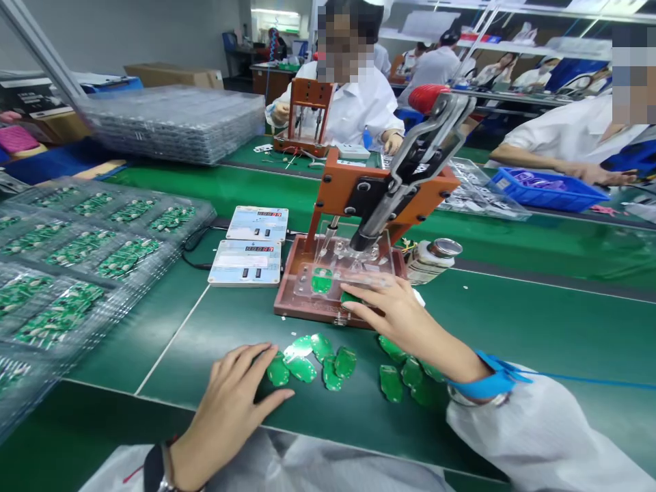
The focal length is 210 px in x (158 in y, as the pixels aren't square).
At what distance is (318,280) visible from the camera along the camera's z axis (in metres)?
0.303

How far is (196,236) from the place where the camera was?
40.4 cm

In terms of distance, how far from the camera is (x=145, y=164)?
26.74 inches

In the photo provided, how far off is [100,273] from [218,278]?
0.195 meters

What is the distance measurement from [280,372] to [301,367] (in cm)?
2.9

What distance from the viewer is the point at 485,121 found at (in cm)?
432.5

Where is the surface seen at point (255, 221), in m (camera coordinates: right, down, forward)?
(-0.156, -0.071, 0.436)

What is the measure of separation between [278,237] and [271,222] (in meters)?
0.052

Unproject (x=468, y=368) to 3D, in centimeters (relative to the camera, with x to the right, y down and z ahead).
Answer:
(13.4, 15.7, 23.1)

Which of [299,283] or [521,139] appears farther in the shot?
[521,139]

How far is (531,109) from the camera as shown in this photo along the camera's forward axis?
11.808 feet

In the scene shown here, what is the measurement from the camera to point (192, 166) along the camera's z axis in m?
0.660

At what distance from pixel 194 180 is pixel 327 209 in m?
0.715

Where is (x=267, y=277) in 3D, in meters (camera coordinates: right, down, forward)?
(-0.104, 0.069, 0.352)

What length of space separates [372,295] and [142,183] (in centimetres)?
102.8

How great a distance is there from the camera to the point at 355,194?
0.223 metres

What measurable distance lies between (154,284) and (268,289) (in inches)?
7.83

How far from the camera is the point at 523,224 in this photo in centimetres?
74.1

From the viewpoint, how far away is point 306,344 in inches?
12.21
